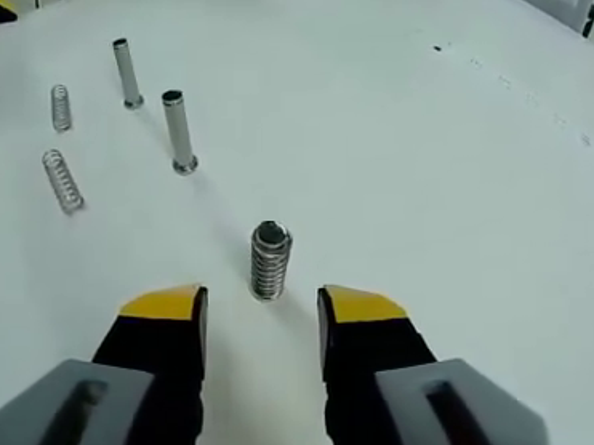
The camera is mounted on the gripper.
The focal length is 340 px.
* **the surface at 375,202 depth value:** 22.1 cm.
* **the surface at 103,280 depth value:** 16.3 cm.
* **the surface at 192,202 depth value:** 20.3 cm.
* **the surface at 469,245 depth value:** 20.8 cm.
